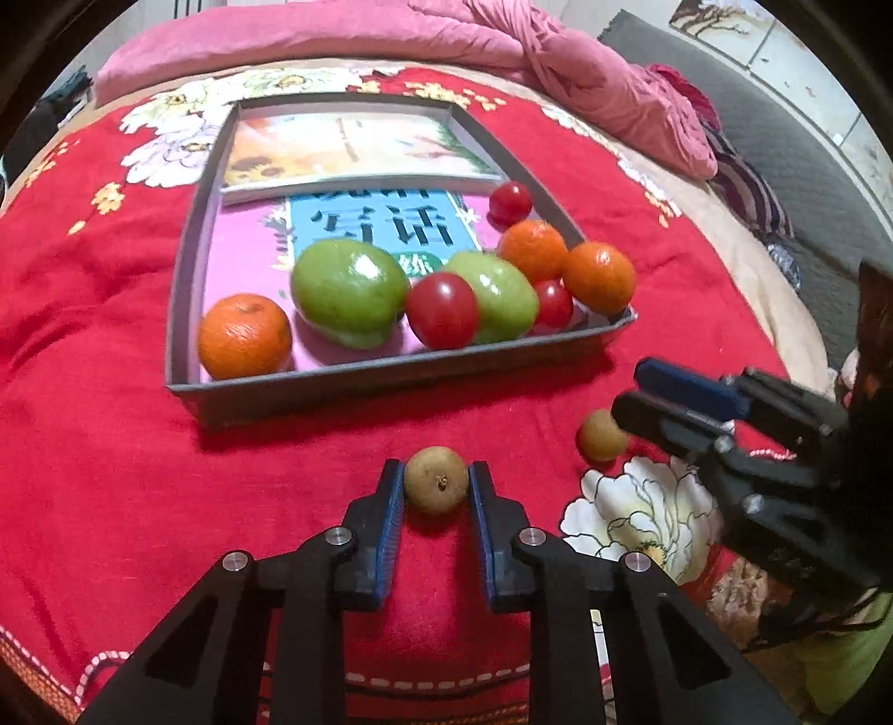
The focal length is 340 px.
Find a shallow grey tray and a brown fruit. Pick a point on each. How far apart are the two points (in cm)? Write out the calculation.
Shallow grey tray: pixel (246, 399), depth ≈ 10.8 cm
Brown fruit: pixel (435, 477), depth ≈ 10.9 cm
Gap in the image plane ≈ 7.1 cm
Depth gap = 10.9 - 10.8 = 0.1 cm
Straight-line distance = sqrt(gap in the image plane^2 + depth gap^2) = sqrt(7.1^2 + 0.1^2) = 7.1 cm
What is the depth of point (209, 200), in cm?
15.1
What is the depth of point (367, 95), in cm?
24.6
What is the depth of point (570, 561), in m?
0.067
